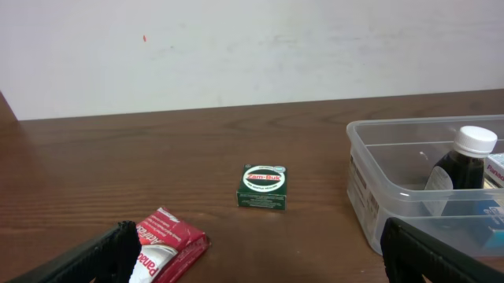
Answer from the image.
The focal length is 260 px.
In the direction the fingers point, how far is the red ActiFast packet ahead of the jaws?
10.9 centimetres
In the direction the fingers point, how far is the container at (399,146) ahead of the jaws?
21.8 centimetres
In the direction the fingers point, how far is the small green Zam-Buk box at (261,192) ahead of the jaws?
18.9 centimetres
in the cam frame, jaws up or down toward the red ActiFast packet
down
